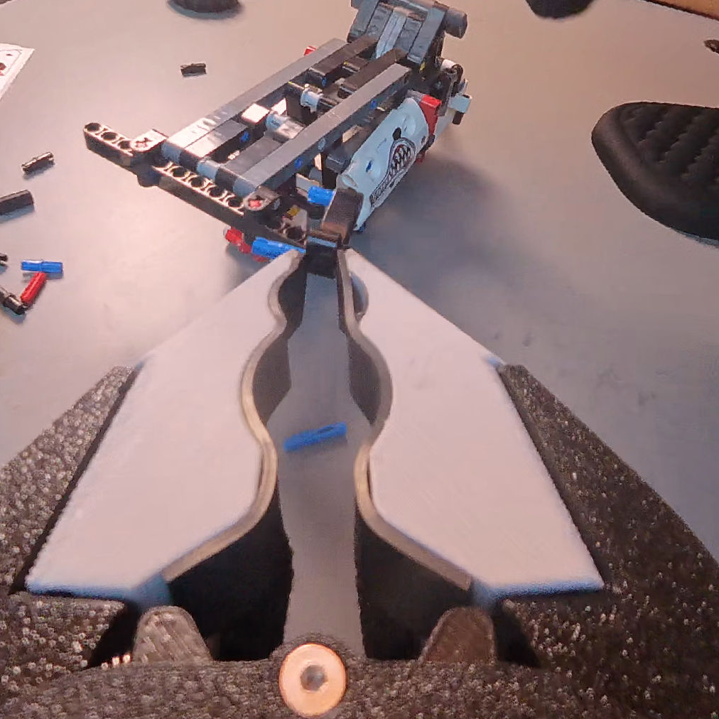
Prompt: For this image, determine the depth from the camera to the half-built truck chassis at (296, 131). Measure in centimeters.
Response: 20.7

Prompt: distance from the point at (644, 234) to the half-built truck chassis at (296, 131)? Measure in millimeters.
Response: 219

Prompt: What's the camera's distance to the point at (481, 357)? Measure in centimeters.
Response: 10.1

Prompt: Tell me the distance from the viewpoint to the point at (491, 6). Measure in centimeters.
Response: 50.3

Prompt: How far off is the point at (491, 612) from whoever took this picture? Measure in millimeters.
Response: 66

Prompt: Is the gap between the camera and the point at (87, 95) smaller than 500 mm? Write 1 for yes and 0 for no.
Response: 1

